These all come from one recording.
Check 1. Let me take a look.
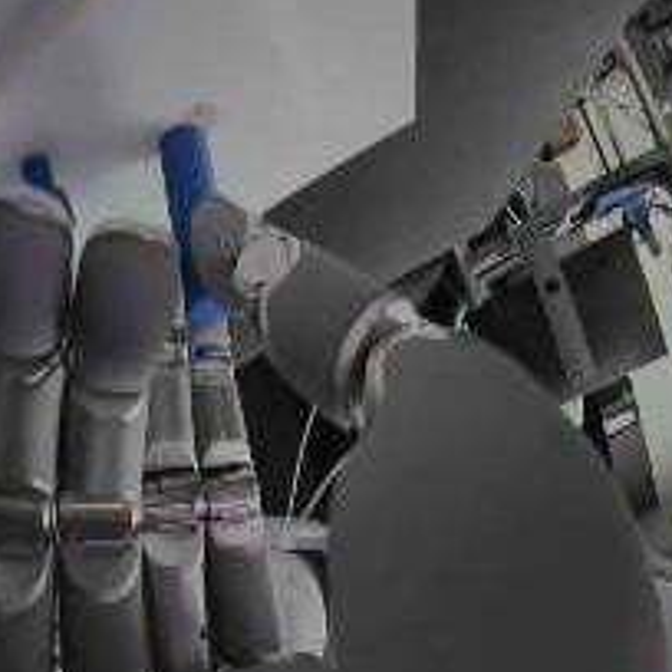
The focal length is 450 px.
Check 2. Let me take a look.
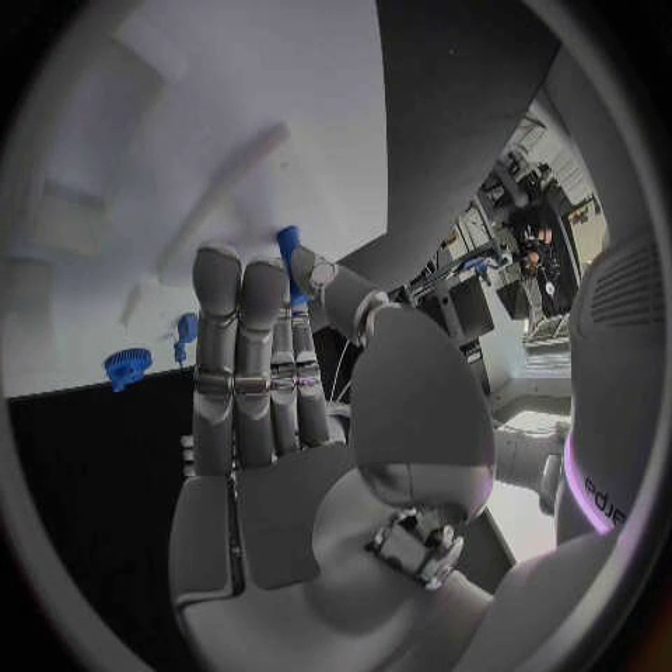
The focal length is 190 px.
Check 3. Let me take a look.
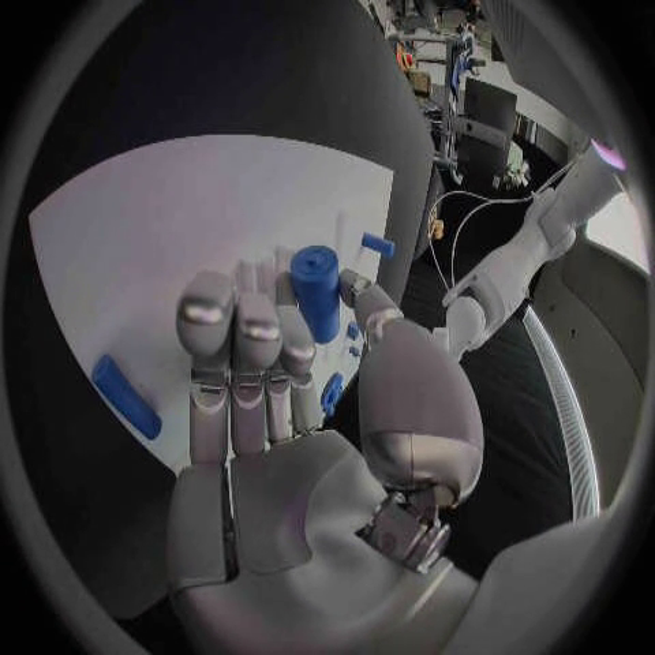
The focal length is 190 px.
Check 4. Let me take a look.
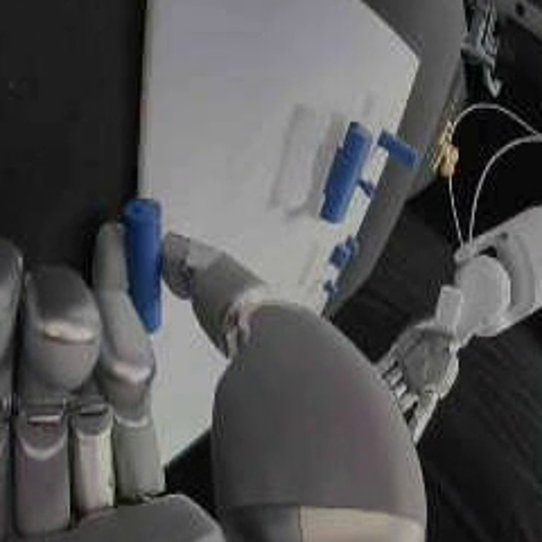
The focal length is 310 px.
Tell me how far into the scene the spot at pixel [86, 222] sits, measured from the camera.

Roughly 0.104m

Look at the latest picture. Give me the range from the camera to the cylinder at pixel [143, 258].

Roughly 0.115m

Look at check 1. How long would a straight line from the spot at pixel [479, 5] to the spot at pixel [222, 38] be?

Roughly 0.111m

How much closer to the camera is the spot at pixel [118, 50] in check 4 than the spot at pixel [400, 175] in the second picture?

0.043m

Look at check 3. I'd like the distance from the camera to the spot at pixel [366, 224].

Roughly 0.234m

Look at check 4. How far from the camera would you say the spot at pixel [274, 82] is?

Roughly 0.156m

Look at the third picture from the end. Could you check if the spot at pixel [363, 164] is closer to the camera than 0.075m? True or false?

False

